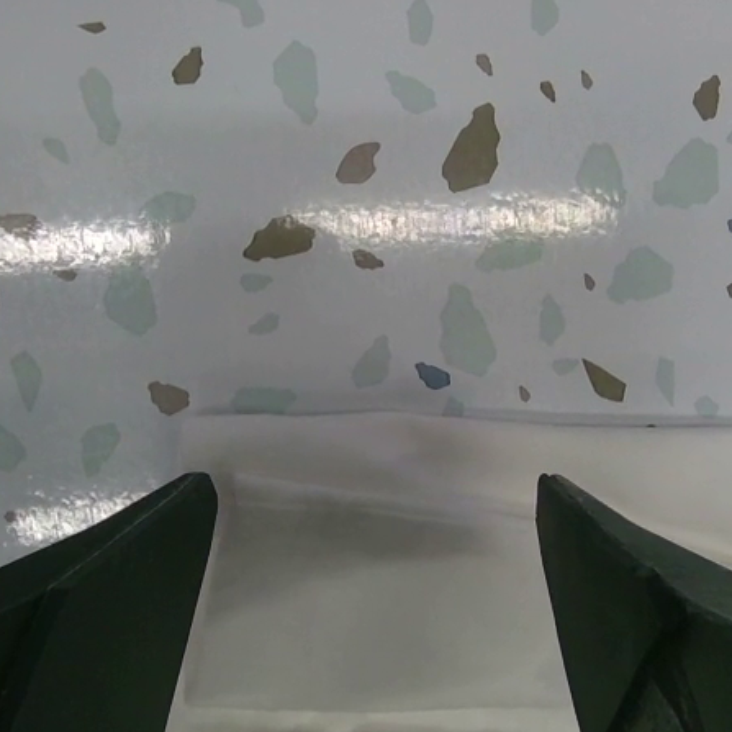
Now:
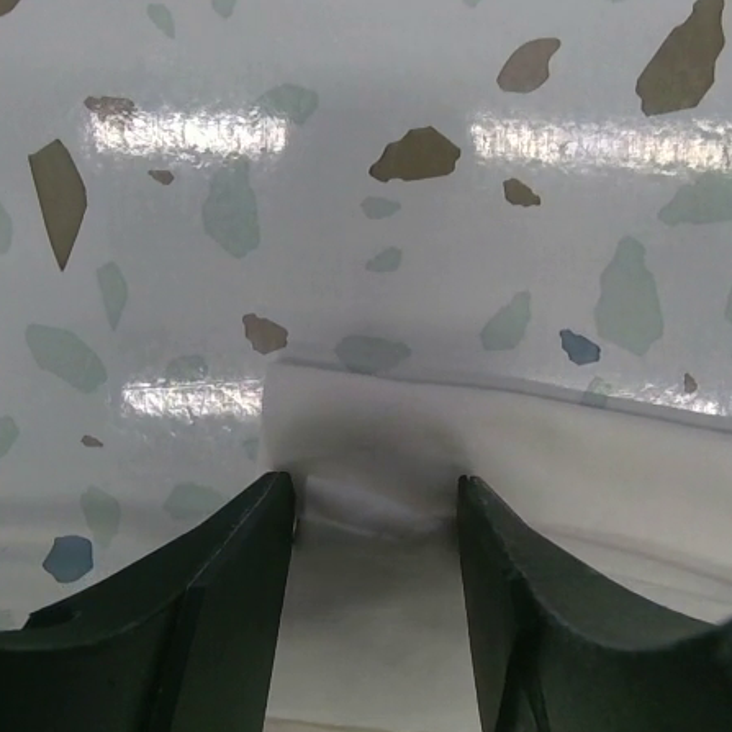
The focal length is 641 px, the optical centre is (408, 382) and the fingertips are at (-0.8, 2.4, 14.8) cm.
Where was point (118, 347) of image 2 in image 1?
[35, 426]
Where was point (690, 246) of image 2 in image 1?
[503, 286]
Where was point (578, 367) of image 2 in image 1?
[435, 391]
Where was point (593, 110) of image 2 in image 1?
[413, 192]
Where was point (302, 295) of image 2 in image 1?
[198, 360]
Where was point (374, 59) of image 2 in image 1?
[237, 168]
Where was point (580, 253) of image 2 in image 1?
[421, 300]
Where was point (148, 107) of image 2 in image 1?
[49, 219]
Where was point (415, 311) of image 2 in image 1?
[295, 362]
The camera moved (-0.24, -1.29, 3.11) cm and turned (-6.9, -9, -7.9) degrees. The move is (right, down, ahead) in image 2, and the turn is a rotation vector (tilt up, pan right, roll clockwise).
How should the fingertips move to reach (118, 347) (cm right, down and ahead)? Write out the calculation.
Same point in image 1: (35, 426)
Lens distortion: small
Corrected for the turn = (35, 426) rotated by (6.9, 9, 7.9) degrees = (161, 307)
Shift in x = 161 - 118 = 43 px
Pixels from centre = 161 - 408 = -247 px
Depth = (focal length * move right - pixels from centre * move ahead) / shift = (641 * (-0.24) - (-247) * 3.11) / 43 = (-153.84 - (-768.17)) / 43 = 614.33 / 43 = 14.3 cm
Right of the camera = (x - centre x) * depth / focal length = (118 - 408) * 14.3 / 641 = -6.5 cm
Down from the camera = (y - centre y) * depth / focal length = (347 - 382) * 14.3 / 641 = -0.8 cm
From the fingertips = (right, down, depth) - fingertips = (-6.5, -0.8, 14.3) - (-0.8, 2.4, 14.8) = (-5.7, -3.2, -0.5) cm
Would the fingertips close on that exact spot? no
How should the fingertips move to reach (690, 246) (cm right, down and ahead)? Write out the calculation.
Same point in image 1: (503, 286)
Lens distortion: small
Corrected for the turn = (503, 286) rotated by (6.9, 9, 7.9) degrees = (632, 222)
Shift in x = 632 - 690 = -58 px
Pixels from centre = 632 - 408 = 224 px
Depth = (focal length * move right - pixels from centre * move ahead) / shift = (641 * (-0.24) - 224 * 3.11) / (-58) = (-153.84 - 696.64) / (-58) = -850.48 / (-58) = 14.7 cm
Right of the camera = (x - centre x) * depth / focal length = (690 - 408) * 14.7 / 641 = 6.5 cm
Down from the camera = (y - centre y) * depth / focal length = (246 - 382) * 14.7 / 641 = -3.1 cm
From the fingertips = (right, down, depth) - fingertips = (6.5, -3.1, 14.7) - (-0.8, 2.4, 14.8) = (7.3, -5.5, -0.1) cm
Would the fingertips close on that exact spot? no
